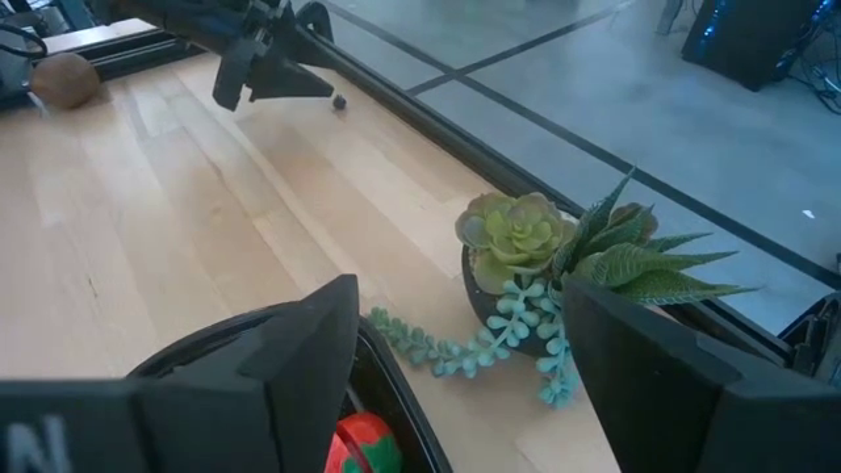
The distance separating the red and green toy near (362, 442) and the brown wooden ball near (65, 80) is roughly 21 inches.
